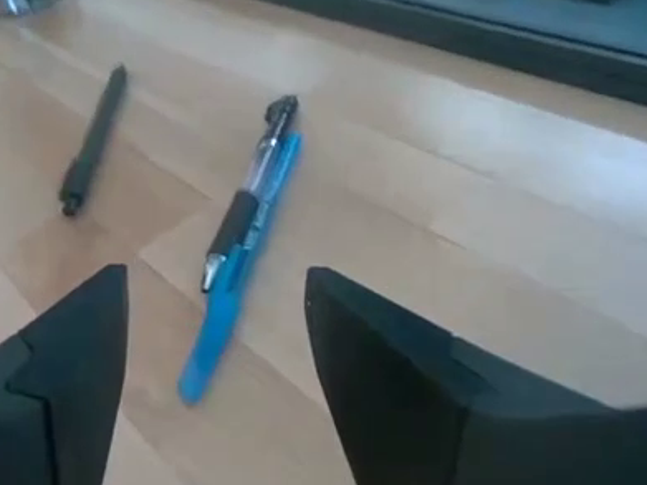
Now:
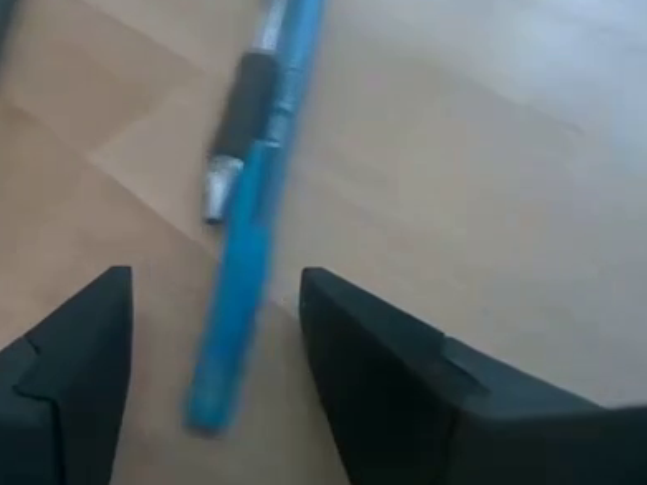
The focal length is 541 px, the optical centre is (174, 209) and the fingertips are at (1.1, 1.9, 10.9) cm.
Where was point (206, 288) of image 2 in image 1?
[196, 327]
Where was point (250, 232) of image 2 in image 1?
[226, 298]
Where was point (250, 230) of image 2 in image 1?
[227, 297]
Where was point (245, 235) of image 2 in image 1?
[223, 299]
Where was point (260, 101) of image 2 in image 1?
[244, 221]
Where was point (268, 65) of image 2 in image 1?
[251, 199]
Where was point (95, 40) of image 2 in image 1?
[148, 181]
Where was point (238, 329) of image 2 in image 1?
[215, 350]
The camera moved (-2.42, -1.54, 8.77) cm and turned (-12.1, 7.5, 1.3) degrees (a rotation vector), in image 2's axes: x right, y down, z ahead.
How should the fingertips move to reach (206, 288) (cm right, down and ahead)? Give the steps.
In image 1: (196, 327)
Lens distortion: small
With the camera's turn undone = (196, 327) rotated by (12.1, -7.5, -1.3) degrees = (126, 211)
Parallax in x = 126 - 206 = -80 px
Pixels from centre = 126 - 174 = -48 px
Depth = (focal length * move right - pixels from centre * move ahead) / parallax = (541 * (-2.42) - (-48) * 8.77) / (-80) = (-1309.22 - (-420.96)) / (-80) = -888.26 / (-80) = 11.1 cm
Right of the camera = (x - centre x) * depth / focal length = (206 - 174) * 11.1 / 541 = 0.7 cm
Down from the camera = (y - centre y) * depth / focal length = (288 - 209) * 11.1 / 541 = 1.6 cm
Offset = (right, down, depth) - fingertips = (0.7, 1.6, 11.1) - (1.1, 1.9, 10.9) = (-0.4, -0.3, 0.2) cm
Between the fingers? yes
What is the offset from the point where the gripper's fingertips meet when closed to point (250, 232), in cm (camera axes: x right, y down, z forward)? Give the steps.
In image 1: (226, 298)
Lens distortion: small
With the camera's turn undone = (226, 298) rotated by (12.1, -7.5, -1.3) degrees = (155, 182)
Parallax in x = 155 - 250 = -95 px
Pixels from centre = 155 - 174 = -19 px
Depth = (focal length * move right - pixels from centre * move ahead) / parallax = (541 * (-2.42) - (-19) * 8.77) / (-95) = (-1309.22 - (-166.63)) / (-95) = -1142.59 / (-95) = 12.0 cm
Right of the camera = (x - centre x) * depth / focal length = (250 - 174) * 12.0 / 541 = 1.7 cm
Down from the camera = (y - centre y) * depth / focal length = (232 - 209) * 12.0 / 541 = 0.5 cm
Offset = (right, down, depth) - fingertips = (1.7, 0.5, 12.0) - (1.1, 1.9, 10.9) = (0.6, -1.4, 1.1) cm
Between the fingers? maybe
